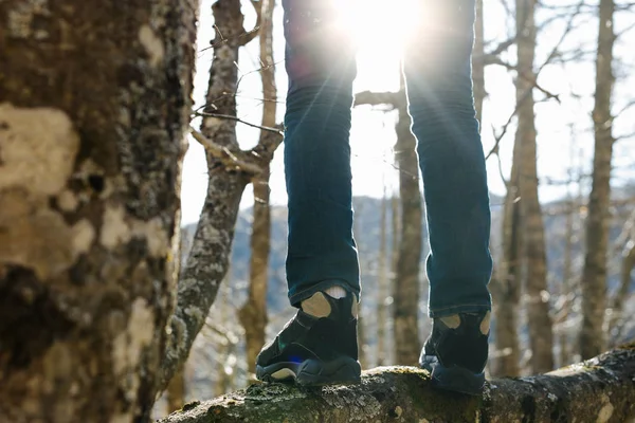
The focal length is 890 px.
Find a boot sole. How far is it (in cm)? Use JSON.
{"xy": [312, 372], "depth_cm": 168.1}
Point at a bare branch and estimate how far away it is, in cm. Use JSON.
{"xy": [237, 120], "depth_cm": 232.3}
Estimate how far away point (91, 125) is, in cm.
113.1
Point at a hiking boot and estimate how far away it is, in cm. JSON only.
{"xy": [314, 345], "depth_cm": 172.6}
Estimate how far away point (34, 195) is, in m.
1.095
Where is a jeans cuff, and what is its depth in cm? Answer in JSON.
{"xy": [319, 288], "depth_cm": 172.7}
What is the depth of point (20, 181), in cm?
109.0
